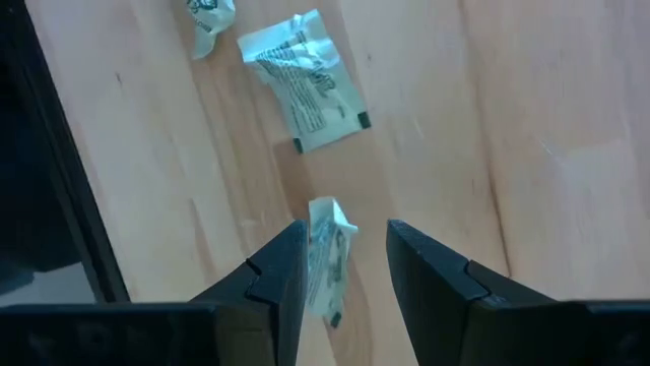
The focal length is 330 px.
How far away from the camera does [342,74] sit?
13.2 cm

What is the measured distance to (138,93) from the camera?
15.1cm

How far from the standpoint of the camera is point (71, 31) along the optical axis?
0.153m

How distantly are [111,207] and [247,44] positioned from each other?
10.4 cm

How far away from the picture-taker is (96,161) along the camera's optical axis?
0.525 feet

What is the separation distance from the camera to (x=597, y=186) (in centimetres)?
12.1

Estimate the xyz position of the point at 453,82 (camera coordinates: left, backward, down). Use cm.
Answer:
(-5.0, -12.5, -3.7)

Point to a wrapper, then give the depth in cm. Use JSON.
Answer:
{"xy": [327, 253], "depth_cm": 13.9}

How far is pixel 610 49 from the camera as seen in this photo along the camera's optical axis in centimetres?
11.4

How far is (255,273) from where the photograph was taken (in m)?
0.068

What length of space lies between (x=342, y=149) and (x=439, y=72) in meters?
0.047

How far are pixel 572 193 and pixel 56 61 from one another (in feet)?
0.762

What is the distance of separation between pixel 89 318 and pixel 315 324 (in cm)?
12.8

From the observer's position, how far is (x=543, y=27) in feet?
0.384

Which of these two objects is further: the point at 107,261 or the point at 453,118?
the point at 107,261

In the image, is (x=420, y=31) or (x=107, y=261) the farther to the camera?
(x=107, y=261)

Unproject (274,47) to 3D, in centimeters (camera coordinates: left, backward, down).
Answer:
(1.9, -13.1, -5.3)
